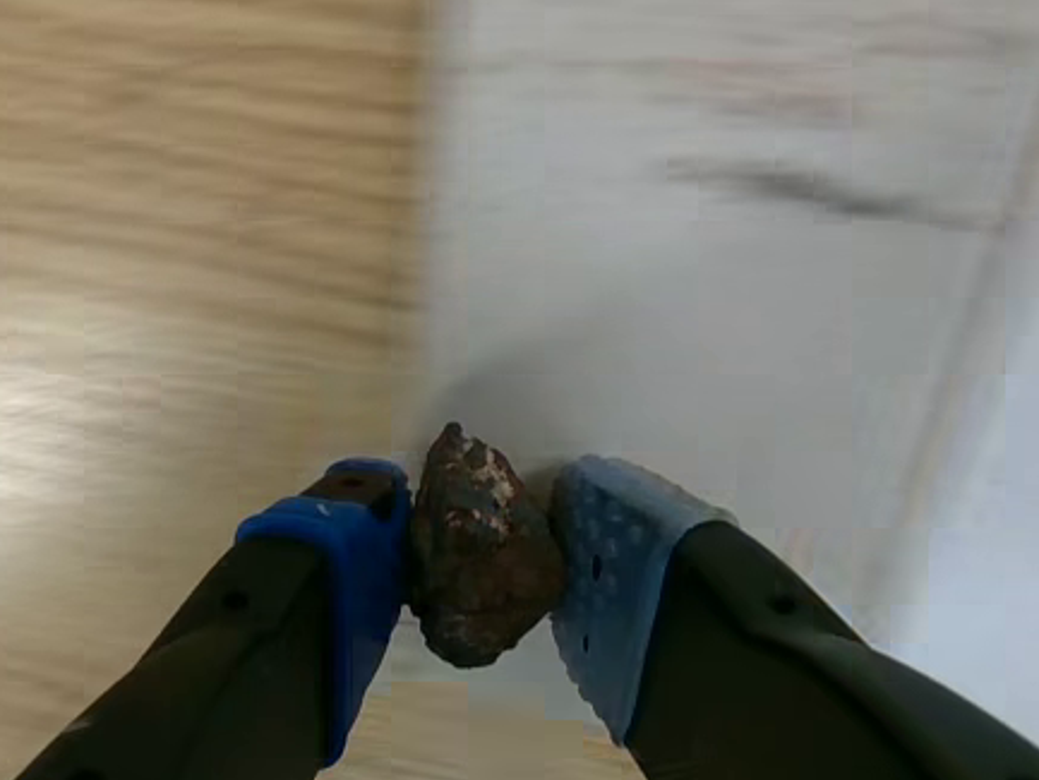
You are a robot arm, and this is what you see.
The brown mineral, as compared with the streak plate near 680,322, is found further to the left in the image.
The brown mineral is the target; the vertical direction the streak plate near 680,322 needs to travel in the image is down.
